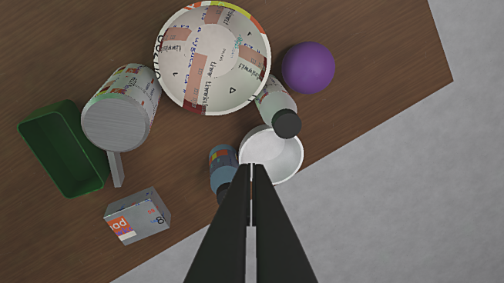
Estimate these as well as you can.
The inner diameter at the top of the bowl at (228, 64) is 4.9 inches.
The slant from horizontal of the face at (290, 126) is 0 deg.
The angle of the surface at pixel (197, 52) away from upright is 90 deg.
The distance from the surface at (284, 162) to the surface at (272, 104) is 6.2 inches.
